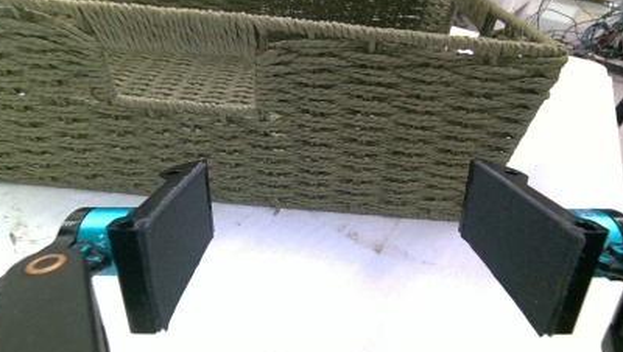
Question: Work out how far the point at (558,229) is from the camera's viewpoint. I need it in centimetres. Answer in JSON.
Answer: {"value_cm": 7}

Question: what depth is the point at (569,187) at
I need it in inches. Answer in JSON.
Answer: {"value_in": 11}

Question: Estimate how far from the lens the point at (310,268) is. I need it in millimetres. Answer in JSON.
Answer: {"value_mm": 198}

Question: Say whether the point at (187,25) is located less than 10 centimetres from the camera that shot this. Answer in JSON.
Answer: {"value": false}

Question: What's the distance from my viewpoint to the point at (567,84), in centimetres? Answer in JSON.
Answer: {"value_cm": 44}

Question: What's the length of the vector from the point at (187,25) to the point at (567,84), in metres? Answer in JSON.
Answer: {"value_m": 0.49}

